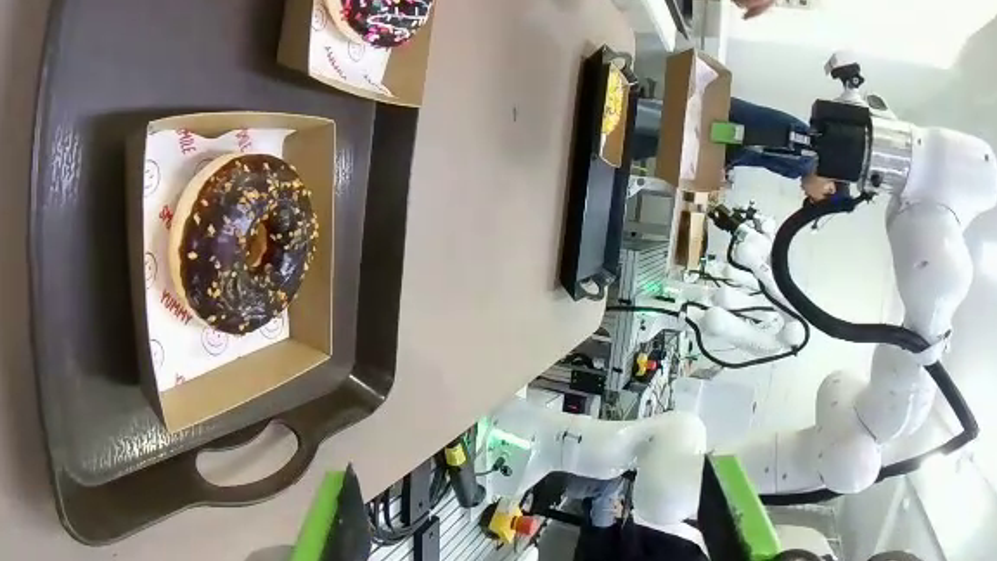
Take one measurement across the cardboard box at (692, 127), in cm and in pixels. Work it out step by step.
True size ≈ 14.7 cm
Endpoints: (688, 189), (699, 52)
Size in pixels = sqrt((699 - 688)^2 + (189 - 52)^2) = 137 px
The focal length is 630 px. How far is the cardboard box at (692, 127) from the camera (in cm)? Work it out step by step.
Distance = focal length * true size / size in pixels = 630 * 14.7 / 137 = 67.6 cm
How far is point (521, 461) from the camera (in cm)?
112.1
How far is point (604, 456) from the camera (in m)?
1.102
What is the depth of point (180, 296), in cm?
26.2
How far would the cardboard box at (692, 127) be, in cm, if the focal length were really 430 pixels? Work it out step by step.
Distance = focal length * true size / size in pixels = 430 * 14.7 / 137 = 46.1 cm
